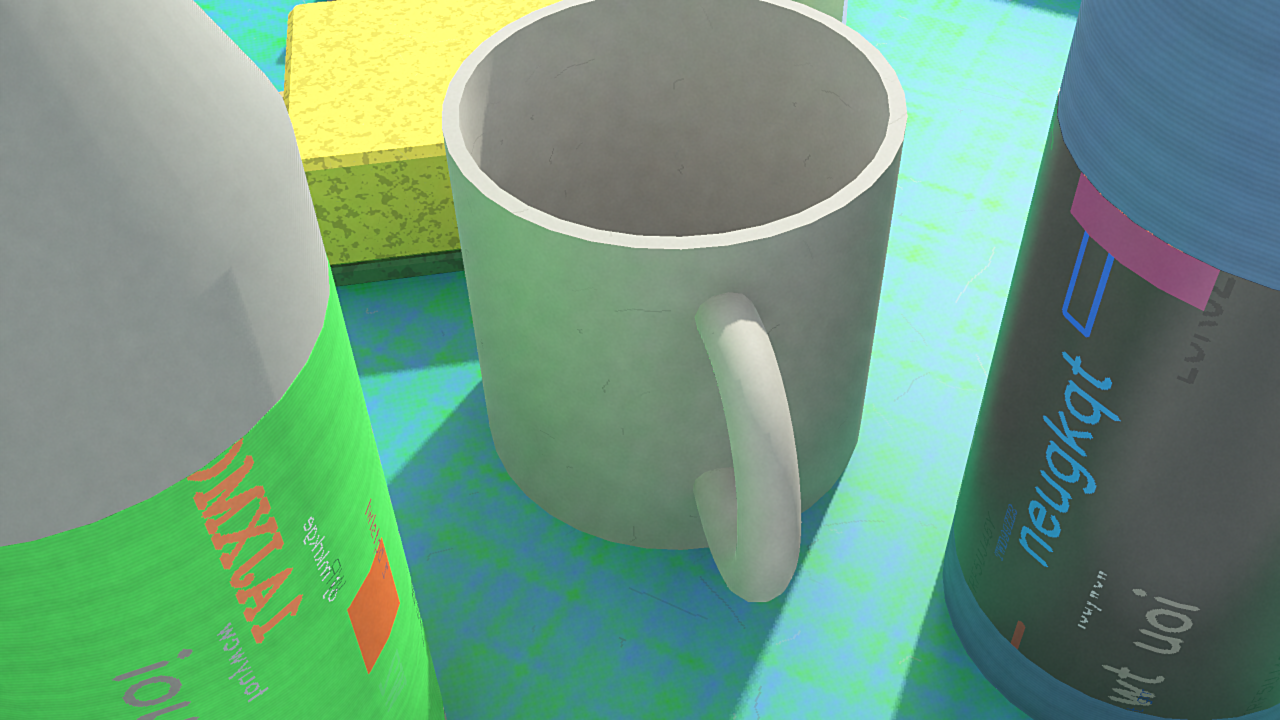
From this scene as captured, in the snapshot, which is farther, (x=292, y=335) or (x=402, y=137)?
(x=402, y=137)

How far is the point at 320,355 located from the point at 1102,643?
0.439 ft

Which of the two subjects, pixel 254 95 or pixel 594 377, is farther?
pixel 594 377

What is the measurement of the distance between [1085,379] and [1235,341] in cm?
2.4

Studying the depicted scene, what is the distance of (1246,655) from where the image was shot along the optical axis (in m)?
0.194

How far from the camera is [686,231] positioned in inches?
11.69

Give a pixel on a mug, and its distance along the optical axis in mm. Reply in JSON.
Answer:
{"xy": [646, 307], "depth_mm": 207}

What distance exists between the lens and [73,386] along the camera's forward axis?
0.356 ft

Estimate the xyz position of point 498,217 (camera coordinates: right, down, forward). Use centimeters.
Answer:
(-2.3, -2.3, 20.9)

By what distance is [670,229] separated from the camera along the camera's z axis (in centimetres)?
29.7

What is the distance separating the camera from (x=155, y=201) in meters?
0.110

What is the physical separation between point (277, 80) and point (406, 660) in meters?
0.244

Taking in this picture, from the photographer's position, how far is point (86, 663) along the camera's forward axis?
132 millimetres

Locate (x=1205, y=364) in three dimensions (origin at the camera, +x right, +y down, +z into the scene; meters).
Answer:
(0.070, 0.001, 0.158)

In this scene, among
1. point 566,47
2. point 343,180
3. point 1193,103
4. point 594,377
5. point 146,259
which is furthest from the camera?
point 343,180

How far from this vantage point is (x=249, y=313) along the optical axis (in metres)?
0.121

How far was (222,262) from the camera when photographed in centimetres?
11.5

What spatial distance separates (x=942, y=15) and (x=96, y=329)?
334mm
